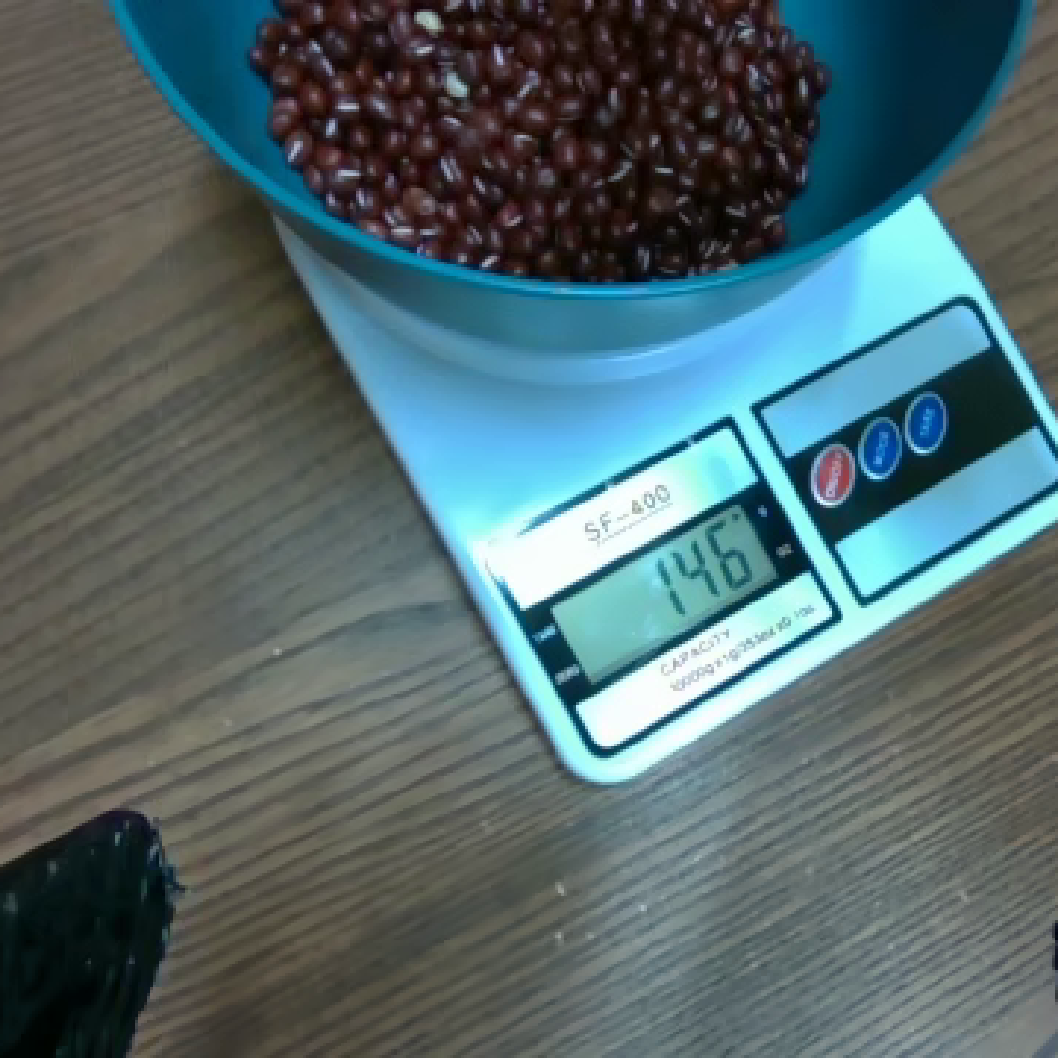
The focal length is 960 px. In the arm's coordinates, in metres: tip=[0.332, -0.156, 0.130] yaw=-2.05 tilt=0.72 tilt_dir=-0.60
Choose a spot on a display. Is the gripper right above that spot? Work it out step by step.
Display: pixel (706, 568)
Going straight down, the gripper lands at: (572, 823)
Gap right in the picture ≈ 0.030 m
Gap up in the picture ≈ 0.058 m
Picture right, in the arm's axes = (cos(yaw), sin(yaw)) = (cos(-2.05), sin(-2.05)) = (-0.461, -0.887)
Picture up, in the arm's axes = (-sin(yaw), cos(yaw)) = (0.887, -0.461)
Move = gap right × picture right + gap up × picture up = 0.030 × (-0.461, -0.887) + 0.058 × (0.887, -0.461) = (0.038, -0.053) m
Target = tip + move = (0.332, -0.156) + (0.038, -0.053) = (0.370, -0.209) m
Distance to move = √(0.038² + (-0.053)²) = 0.065 m
Lined up (within 0.02 m)? 0.065 ≥ 0.02, so no
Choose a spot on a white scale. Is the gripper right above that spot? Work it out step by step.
White scale: pixel (712, 498)
Going straight down, the gripper lands at: (572, 823)
Gap right in the picture ≈ 0.031 m
Gap up in the picture ≈ 0.075 m
Picture right, in the arm's axes = (cos(yaw), sin(yaw)) = (cos(-2.05), sin(-2.05)) = (-0.461, -0.887)
Picture up, in the arm's axes = (-sin(yaw), cos(yaw)) = (0.887, -0.461)
Move = gap right × picture right + gap up × picture up = 0.031 × (-0.461, -0.887) + 0.075 × (0.887, -0.461) = (0.052, -0.062) m
Target = tip + move = (0.332, -0.156) + (0.052, -0.062) = (0.384, -0.218) m
Distance to move = √(0.052² + (-0.062)²) = 0.081 m
Lined up (within 0.02 m)? 0.081 ≥ 0.02, so no
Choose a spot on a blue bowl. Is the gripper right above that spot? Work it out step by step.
Blue bowl: pixel (921, 54)
Going straight down, the gripper lands at: (572, 823)
Gap right in the picture ≈ 0.068 m
Gap up in the picture ≈ 0.159 m
Picture right, in the arm's axes = (cos(yaw), sin(yaw)) = (cos(-2.05), sin(-2.05)) = (-0.461, -0.887)
Picture up, in the arm's axes = (-sin(yaw), cos(yaw)) = (0.887, -0.461)
Move = gap right × picture right + gap up × picture up = 0.068 × (-0.461, -0.887) + 0.159 × (0.887, -0.461) = (0.110, -0.134) m
Target = tip + move = (0.332, -0.156) + (0.110, -0.134) = (0.442, -0.290) m
Distance to move = √(0.110² + (-0.134)²) = 0.173 m
Lined up (within 0.02 m)? 0.173 ≥ 0.02, so no
